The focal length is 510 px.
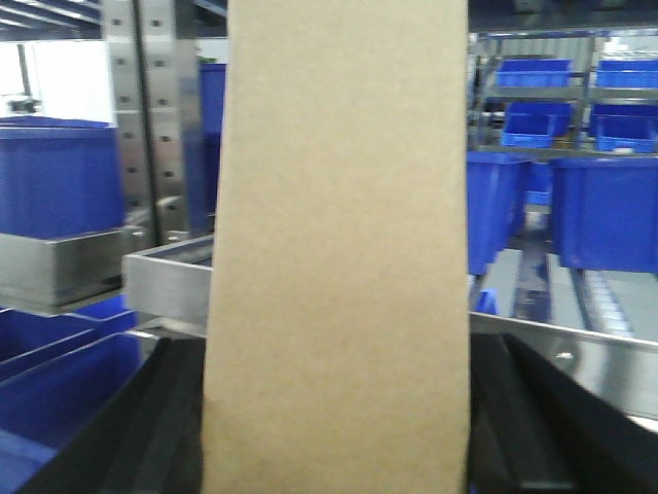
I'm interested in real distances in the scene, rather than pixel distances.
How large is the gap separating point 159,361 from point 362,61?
0.222ft

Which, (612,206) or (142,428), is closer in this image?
(142,428)

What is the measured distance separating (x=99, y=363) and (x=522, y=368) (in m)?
1.201

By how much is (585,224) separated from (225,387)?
80.4cm

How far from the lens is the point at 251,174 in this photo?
3.64 inches

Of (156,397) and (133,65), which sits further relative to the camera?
(133,65)

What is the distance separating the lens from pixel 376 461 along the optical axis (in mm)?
89

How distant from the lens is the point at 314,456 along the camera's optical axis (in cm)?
9.0

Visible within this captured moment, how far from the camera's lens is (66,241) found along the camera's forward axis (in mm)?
667

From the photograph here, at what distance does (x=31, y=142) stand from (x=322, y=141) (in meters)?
0.741

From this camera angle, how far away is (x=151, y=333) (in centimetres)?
62.0

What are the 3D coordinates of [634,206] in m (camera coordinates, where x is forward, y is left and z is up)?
(0.756, -0.457, 0.036)

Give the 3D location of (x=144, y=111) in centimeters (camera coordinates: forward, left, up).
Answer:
(69.2, 24.8, 16.2)

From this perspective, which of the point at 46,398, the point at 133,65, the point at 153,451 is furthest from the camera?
the point at 46,398

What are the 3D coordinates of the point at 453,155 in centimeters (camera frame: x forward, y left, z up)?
(9.2, -2.3, 1.4)

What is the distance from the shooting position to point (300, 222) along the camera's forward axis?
0.091 metres

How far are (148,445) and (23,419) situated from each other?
1.173m

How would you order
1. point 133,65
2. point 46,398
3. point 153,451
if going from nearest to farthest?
point 153,451 → point 133,65 → point 46,398

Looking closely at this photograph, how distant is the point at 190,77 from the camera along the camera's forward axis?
0.706 metres

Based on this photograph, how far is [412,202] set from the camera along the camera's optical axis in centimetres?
9.1

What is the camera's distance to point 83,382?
1.106m

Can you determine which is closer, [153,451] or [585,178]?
[153,451]

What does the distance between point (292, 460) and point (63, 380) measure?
3.841 feet
